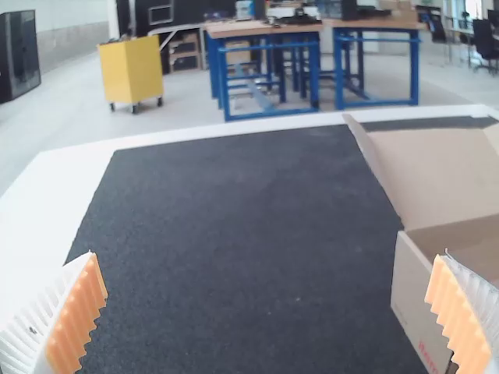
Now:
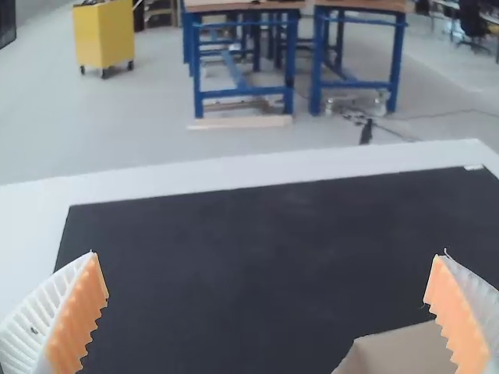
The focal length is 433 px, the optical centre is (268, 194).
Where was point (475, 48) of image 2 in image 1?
[493, 71]
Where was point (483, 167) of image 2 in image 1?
[488, 116]
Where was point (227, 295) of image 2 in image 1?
[260, 185]
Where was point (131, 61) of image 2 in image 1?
[160, 98]
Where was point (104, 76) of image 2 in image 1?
[134, 112]
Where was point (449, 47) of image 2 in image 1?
[467, 73]
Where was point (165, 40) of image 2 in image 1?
[192, 81]
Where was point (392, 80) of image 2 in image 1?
[412, 96]
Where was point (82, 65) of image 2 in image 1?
[111, 103]
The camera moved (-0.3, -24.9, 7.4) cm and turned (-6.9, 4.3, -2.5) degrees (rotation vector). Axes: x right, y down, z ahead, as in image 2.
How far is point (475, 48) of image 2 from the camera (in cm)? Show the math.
Same point in image 1: (493, 71)
Lens distortion: too large to triangulate
Depth ≈ 645.7 cm
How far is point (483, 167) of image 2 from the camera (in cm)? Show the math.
Same point in image 1: (488, 116)
Lens distortion: too large to triangulate
Depth ≈ 97.9 cm
